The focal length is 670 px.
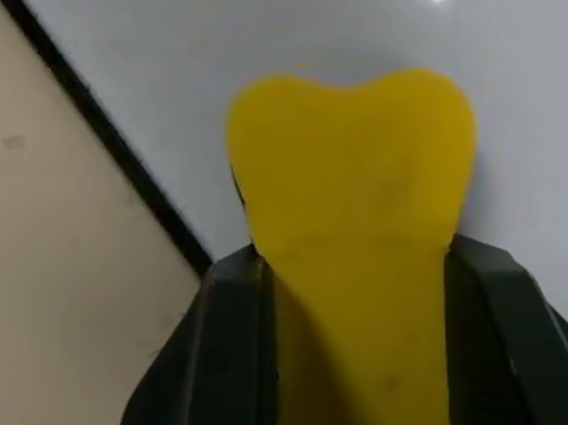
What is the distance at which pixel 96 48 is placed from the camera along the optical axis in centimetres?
11.8

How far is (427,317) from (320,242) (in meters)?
0.017

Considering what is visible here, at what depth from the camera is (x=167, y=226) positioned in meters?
0.113

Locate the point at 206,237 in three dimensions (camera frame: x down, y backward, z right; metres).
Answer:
(0.004, -0.112, -0.013)

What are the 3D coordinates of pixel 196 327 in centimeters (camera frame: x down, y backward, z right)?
(1.3, -7.5, -1.0)

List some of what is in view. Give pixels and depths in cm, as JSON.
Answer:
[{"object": "eraser", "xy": [351, 305], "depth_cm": 8.9}]

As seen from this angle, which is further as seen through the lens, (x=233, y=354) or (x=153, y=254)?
(x=153, y=254)

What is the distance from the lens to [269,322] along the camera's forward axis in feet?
0.261

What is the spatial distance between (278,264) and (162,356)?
23mm

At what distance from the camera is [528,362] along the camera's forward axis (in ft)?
0.222

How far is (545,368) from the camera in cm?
6.7

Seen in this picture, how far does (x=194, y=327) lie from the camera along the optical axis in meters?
0.076

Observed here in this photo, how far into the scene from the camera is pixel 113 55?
0.117 meters

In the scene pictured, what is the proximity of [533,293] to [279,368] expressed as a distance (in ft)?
0.109

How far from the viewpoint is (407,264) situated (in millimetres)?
90

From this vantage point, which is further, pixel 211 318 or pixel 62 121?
pixel 62 121

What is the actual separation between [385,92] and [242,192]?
0.025m
